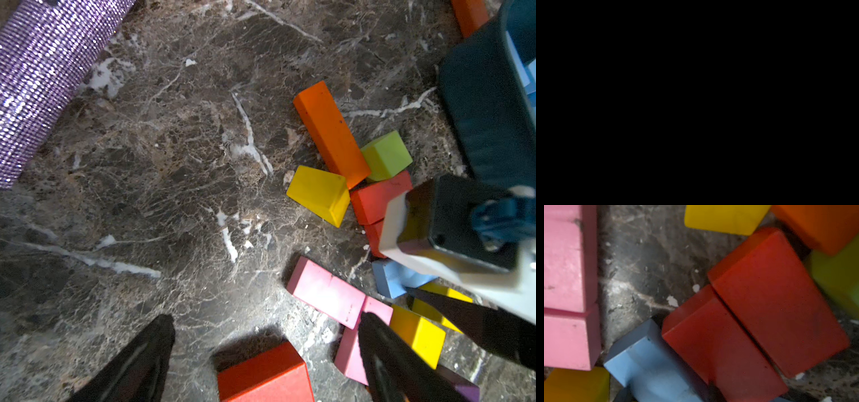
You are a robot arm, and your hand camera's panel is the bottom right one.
Measure how far the blue block @ 655,372 and pixel 699,363 are from each other. (in centimetres) 2.1 centimeters
Give me the depth of pixel 744,376. (in centimetres) 9.7 centimeters
Estimate how far from the lens the blue block @ 655,372 is. (in centimetres) 9.1 centimeters
For this image, determine the depth of pixel 745,289. (in centimetres) 7.7 centimeters
Length of the straight line joining pixel 805,393 and pixel 607,398? (in centimetres) 11.7 centimeters
Estimate, in the real 3D scene, the distance from pixel 745,289 to pixel 692,207. (in centimetres) 3.5 centimeters
